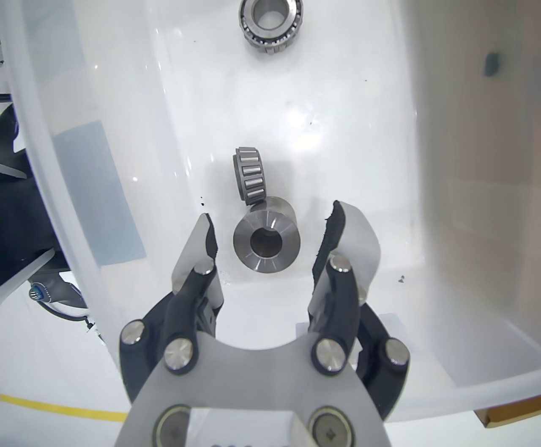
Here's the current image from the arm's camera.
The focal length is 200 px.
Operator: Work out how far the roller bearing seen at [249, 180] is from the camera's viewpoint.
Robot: 0.117 metres.
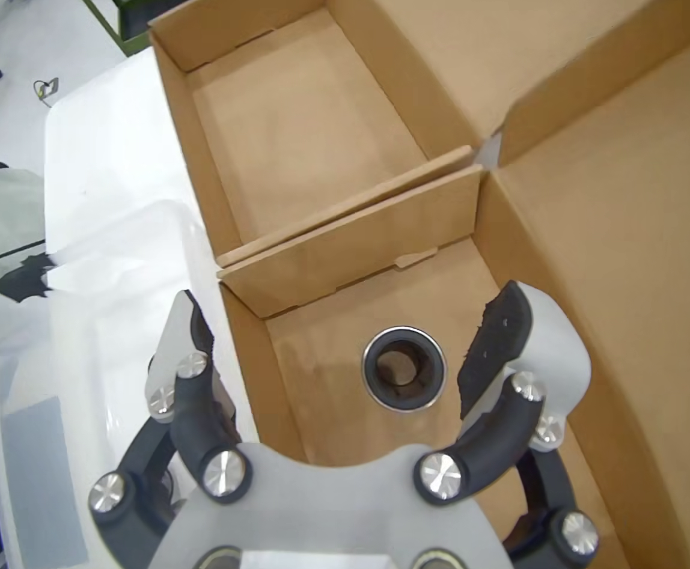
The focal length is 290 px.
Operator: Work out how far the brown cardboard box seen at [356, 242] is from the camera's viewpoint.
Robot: 0.212 metres.
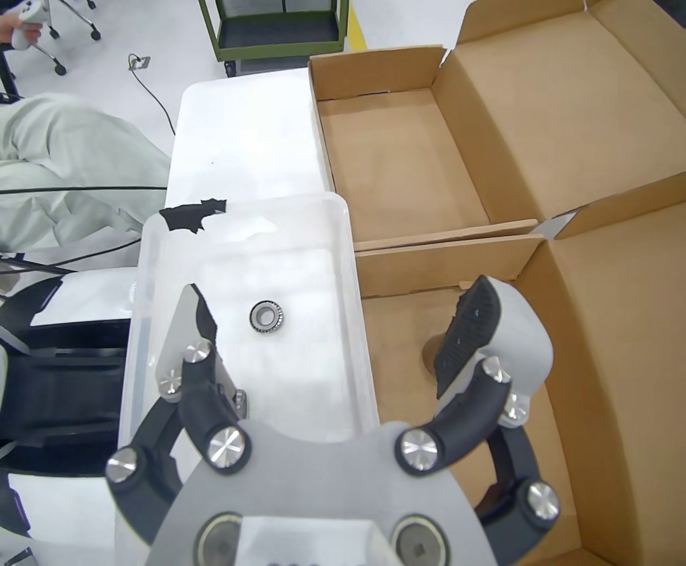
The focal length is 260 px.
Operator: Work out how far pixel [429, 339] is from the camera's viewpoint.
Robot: 0.283 metres.
